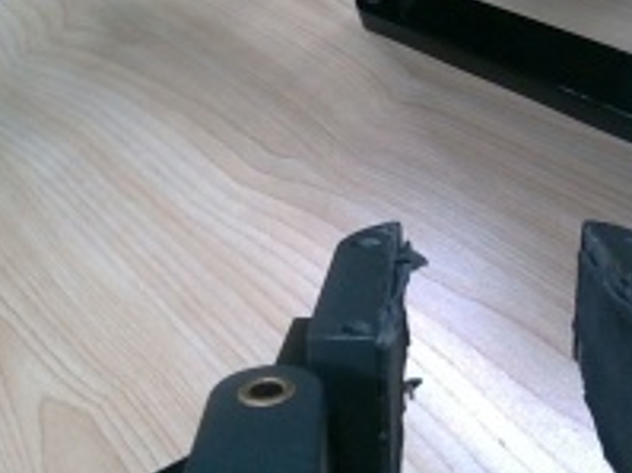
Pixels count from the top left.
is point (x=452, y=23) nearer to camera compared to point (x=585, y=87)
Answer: No
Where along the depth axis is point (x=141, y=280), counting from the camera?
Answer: 28.7 cm
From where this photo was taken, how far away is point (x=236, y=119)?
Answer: 32.5 cm
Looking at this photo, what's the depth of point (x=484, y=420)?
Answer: 19.5 cm
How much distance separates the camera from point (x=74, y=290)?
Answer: 29.9 cm
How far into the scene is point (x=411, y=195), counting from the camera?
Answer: 25.8 cm
